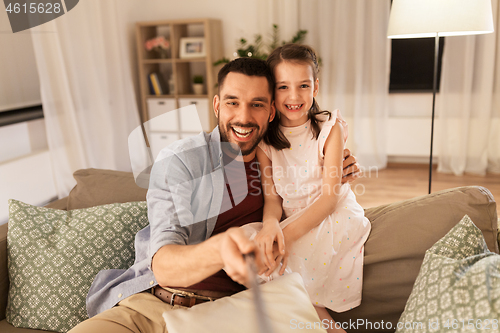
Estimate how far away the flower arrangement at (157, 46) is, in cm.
457.8
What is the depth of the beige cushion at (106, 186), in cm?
161.3
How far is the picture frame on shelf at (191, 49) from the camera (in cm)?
454.3
